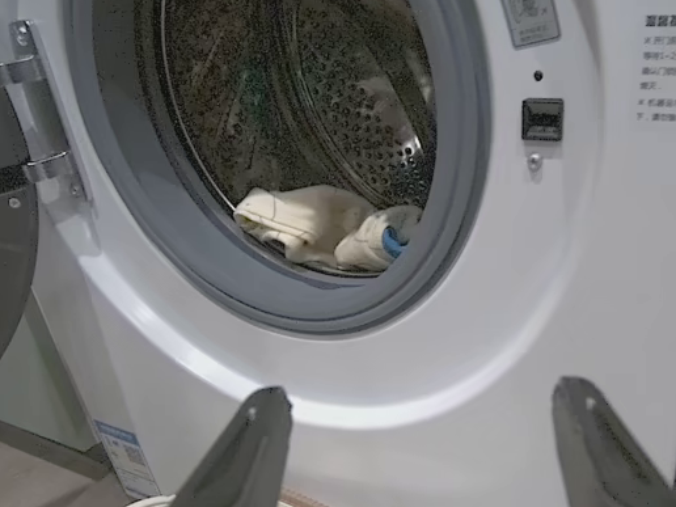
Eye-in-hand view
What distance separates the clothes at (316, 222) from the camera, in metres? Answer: 0.573 metres
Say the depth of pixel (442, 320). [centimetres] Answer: 43.9 centimetres
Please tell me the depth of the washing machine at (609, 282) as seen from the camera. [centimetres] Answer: 34.1 centimetres
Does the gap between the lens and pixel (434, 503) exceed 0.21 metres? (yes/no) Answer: Yes
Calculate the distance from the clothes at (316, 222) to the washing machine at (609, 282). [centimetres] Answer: 29.0 centimetres
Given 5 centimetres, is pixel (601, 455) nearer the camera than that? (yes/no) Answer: No
